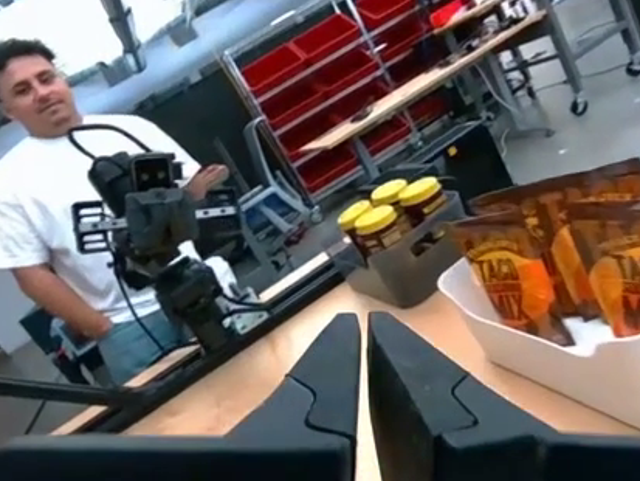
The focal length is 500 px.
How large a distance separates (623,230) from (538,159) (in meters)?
3.19

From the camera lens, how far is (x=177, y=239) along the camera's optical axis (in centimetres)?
53.9

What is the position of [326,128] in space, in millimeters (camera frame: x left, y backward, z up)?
(-54, -4533, 1013)

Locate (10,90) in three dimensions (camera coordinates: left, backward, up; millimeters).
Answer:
(676, -1074, 326)

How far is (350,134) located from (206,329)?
281.7cm

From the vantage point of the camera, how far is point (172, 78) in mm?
4761

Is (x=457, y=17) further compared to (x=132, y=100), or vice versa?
(x=132, y=100)

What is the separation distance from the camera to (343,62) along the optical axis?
446.4 cm

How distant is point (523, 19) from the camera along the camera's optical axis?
137.36 inches

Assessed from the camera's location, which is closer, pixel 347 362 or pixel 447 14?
pixel 347 362

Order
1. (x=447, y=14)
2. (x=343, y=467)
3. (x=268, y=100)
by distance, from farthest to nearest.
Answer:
(x=268, y=100) > (x=447, y=14) > (x=343, y=467)

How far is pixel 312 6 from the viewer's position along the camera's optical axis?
15.702ft

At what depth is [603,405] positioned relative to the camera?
0.32 meters

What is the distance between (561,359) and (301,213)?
11.209 feet

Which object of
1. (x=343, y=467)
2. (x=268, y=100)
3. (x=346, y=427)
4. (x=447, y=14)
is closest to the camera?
(x=343, y=467)

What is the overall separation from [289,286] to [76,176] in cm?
63.4

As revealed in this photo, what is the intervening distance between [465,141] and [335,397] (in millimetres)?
2713

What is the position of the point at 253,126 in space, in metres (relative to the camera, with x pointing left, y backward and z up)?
(0.523, -3.921, 0.891)

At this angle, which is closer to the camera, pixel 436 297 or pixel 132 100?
pixel 436 297

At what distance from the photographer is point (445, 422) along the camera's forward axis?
0.06 metres

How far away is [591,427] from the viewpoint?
1.067 feet

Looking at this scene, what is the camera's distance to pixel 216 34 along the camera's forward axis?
4752 millimetres

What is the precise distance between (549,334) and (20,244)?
1.11 m
